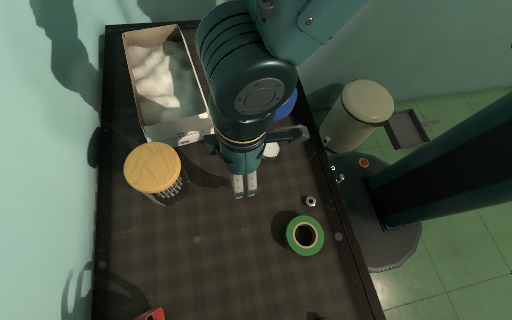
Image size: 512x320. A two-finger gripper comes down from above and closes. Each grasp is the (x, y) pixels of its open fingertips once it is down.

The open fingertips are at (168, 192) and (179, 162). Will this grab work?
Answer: No

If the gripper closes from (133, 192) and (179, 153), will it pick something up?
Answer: Yes

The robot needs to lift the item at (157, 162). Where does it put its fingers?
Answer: [[131, 192], [183, 155]]

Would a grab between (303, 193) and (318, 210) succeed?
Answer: Yes

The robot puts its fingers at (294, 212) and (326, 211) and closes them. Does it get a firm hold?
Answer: No

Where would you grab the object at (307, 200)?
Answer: [[302, 193], [317, 211]]

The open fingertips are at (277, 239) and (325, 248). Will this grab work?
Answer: Yes

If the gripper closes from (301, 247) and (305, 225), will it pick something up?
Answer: No

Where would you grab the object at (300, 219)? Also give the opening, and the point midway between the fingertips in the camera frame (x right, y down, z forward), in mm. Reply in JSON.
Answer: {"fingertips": [[293, 212], [313, 262]], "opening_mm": 83, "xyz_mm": [78, 128, 390]}

